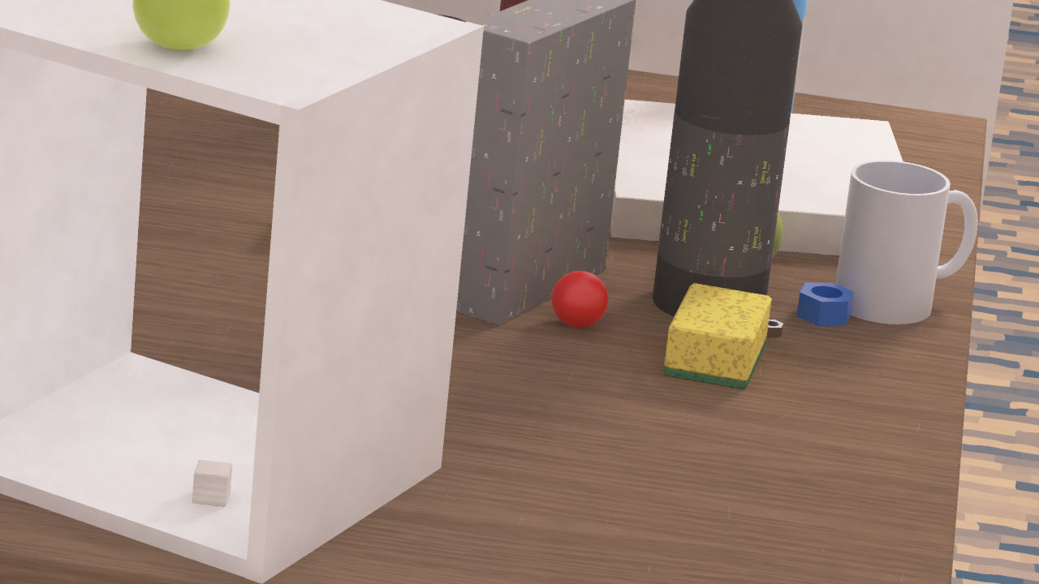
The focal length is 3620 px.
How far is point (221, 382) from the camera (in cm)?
254.1
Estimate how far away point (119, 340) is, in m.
2.558
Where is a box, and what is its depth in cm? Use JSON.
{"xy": [543, 151], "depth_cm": 270.3}
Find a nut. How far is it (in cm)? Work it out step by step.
Position in the image: (825, 304)
Edges: (799, 300), (850, 307)
Size in pixels = √((850 − 799)² + (307 − 300)²) = 51 px
Real size ≈ 4.0 cm
Depth = focal length × real size ÷ size in pixels = 3620 × 4.0 ÷ 51 = 283.9 cm
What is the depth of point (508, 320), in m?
2.729
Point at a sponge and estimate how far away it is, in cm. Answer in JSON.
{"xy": [717, 336], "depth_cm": 264.1}
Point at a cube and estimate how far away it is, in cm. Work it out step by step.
Position in the image: (212, 483)
Edges: (209, 505), (214, 461)
Size in pixels = √((214 − 209)² + (505 − 461)²) = 44 px
Real size ≈ 2.9 cm
Depth = focal length × real size ÷ size in pixels = 3620 × 2.9 ÷ 44 = 238.6 cm
